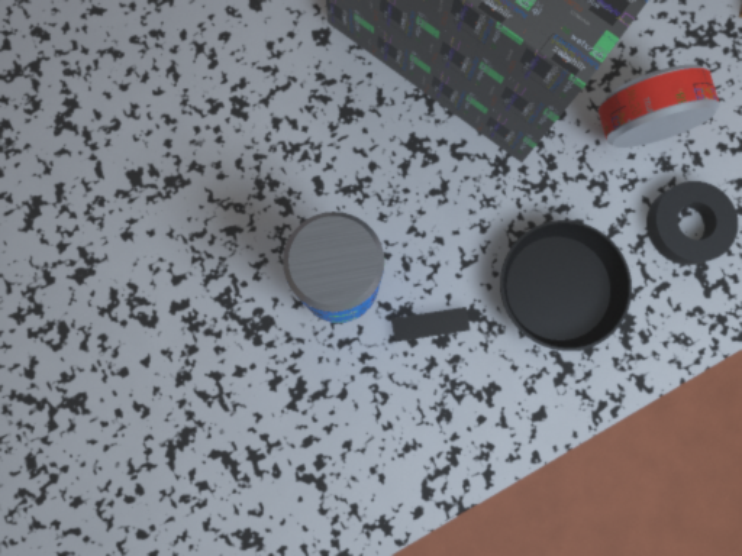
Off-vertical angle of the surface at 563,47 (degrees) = 90
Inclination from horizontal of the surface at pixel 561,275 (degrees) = 0
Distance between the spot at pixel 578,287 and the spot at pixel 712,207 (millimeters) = 128
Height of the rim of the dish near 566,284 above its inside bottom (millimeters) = 21
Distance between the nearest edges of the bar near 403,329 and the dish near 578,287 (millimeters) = 30
